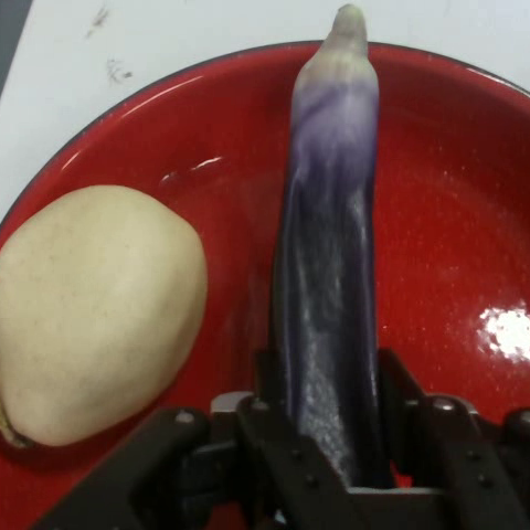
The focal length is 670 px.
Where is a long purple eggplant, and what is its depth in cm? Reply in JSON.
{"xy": [329, 276], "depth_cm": 17.2}
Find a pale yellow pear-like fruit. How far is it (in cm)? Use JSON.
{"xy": [92, 314], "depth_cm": 20.2}
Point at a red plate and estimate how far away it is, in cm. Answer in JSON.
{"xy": [456, 198], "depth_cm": 25.9}
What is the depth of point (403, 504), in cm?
10.7
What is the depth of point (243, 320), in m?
0.260
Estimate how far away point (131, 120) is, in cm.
26.5
